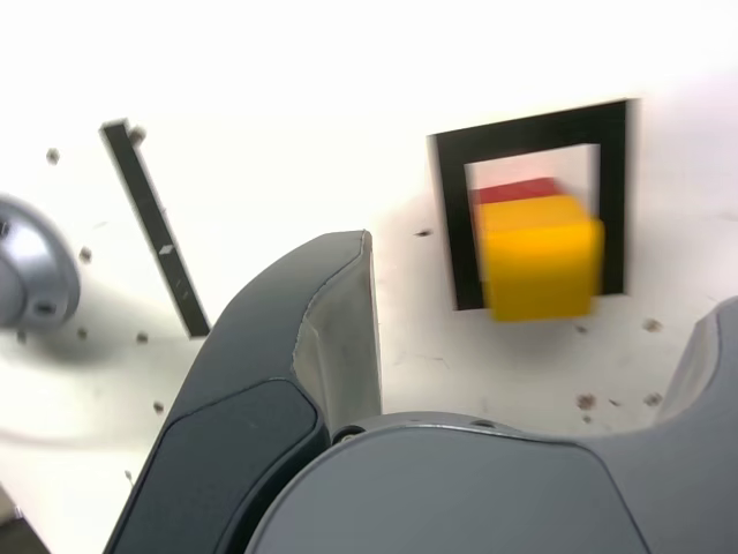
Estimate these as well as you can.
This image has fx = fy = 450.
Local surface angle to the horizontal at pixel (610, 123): 0 degrees
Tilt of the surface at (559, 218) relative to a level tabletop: 90 degrees
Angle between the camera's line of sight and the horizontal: 63 degrees
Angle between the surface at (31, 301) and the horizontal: 36 degrees
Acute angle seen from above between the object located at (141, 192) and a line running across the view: 77 degrees
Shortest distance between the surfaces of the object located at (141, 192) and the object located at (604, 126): 0.171 m
